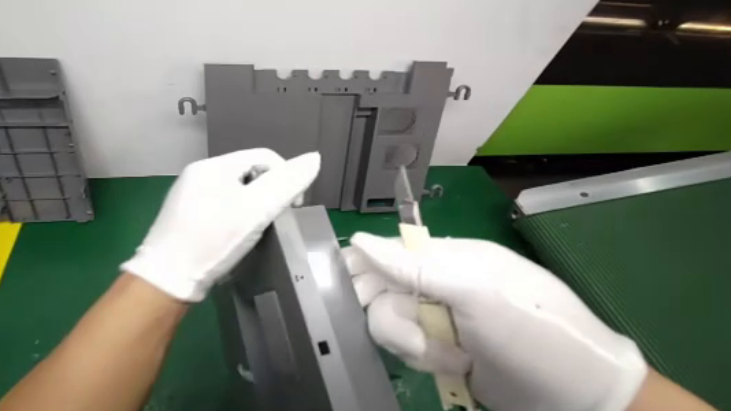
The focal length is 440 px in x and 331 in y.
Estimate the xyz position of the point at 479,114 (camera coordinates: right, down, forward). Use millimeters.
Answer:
(214, -231, 843)

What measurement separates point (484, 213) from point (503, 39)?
0.427 meters

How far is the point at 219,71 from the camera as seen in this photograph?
56.9cm

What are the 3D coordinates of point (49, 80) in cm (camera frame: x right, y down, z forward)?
(-42.0, -21.8, 50.4)

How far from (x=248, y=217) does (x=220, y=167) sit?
55 millimetres

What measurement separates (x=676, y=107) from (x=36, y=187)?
1653 millimetres

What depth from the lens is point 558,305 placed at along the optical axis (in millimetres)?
198

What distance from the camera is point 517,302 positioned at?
0.193 m

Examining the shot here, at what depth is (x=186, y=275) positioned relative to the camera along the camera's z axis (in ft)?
0.778

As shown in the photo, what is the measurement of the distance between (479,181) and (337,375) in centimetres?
86.2

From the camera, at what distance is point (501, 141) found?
54.51 inches

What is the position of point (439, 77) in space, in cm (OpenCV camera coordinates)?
(11.9, -27.4, 69.4)

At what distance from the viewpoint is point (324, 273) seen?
0.246 meters

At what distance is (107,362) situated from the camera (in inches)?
8.73

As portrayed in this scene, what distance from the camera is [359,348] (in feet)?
0.780

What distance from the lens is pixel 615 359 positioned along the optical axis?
0.187 metres
